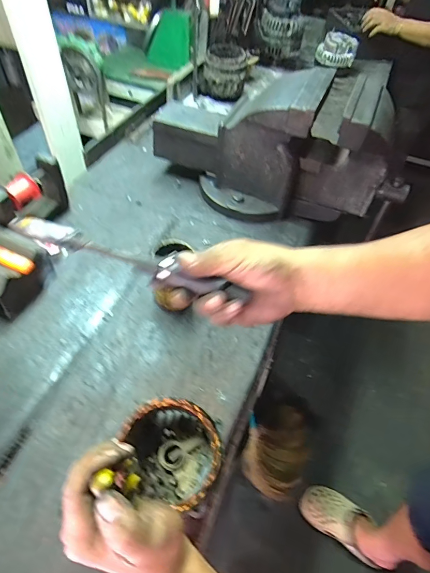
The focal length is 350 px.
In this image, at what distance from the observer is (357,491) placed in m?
1.229

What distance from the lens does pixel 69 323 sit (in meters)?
0.628

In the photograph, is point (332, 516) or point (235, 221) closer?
point (235, 221)

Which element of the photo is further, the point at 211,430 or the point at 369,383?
the point at 369,383

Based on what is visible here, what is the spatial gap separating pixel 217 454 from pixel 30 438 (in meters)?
0.290

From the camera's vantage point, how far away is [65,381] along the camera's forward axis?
1.857 ft

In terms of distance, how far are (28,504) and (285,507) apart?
0.987 m

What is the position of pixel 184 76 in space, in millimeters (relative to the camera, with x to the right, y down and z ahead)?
(-92, -645, 1095)

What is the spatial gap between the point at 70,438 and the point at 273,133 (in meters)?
0.641

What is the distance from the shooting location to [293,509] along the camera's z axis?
1.192m

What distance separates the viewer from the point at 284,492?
1.211 meters

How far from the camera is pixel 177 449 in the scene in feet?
1.564

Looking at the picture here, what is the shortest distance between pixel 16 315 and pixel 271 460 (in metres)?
1.016

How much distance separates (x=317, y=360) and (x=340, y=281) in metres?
1.281

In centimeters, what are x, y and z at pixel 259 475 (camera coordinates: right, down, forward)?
(15.4, 65.2, 121.7)

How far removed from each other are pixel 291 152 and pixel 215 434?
55.6 cm

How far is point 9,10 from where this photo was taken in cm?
72.0

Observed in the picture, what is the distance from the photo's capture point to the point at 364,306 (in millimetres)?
380

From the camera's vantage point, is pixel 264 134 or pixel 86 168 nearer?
pixel 264 134

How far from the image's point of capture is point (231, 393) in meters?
0.578

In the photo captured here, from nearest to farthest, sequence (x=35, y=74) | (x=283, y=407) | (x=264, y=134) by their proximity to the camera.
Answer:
(x=264, y=134) → (x=35, y=74) → (x=283, y=407)

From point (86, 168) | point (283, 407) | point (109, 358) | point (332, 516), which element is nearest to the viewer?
point (109, 358)

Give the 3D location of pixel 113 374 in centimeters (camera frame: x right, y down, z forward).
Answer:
(-16.9, 14.6, 58.6)
